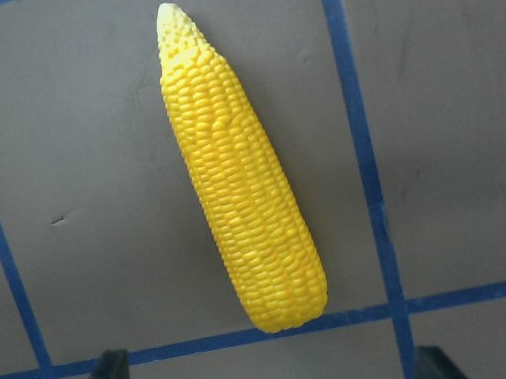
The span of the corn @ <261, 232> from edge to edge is 4.6 cm.
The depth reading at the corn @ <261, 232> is 23.3 cm.
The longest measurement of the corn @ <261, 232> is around 17.9 cm.
